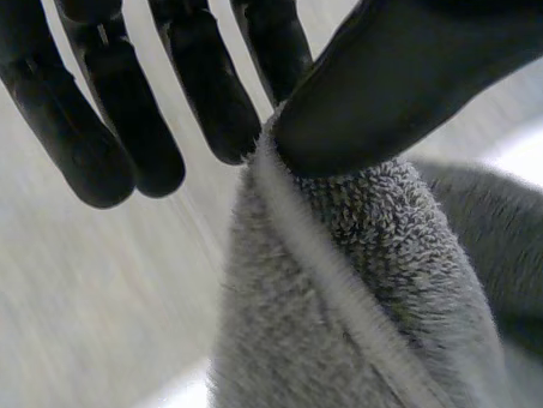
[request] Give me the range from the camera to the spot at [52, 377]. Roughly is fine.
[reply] 52 cm
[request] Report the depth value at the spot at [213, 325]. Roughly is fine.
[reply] 61 cm
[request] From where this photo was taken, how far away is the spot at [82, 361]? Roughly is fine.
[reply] 54 cm
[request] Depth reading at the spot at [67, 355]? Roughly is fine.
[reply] 53 cm
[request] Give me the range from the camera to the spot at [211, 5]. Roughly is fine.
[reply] 65 cm
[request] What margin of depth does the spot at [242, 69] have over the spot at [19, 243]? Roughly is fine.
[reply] 15 cm
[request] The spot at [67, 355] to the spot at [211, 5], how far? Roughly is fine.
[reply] 50 cm
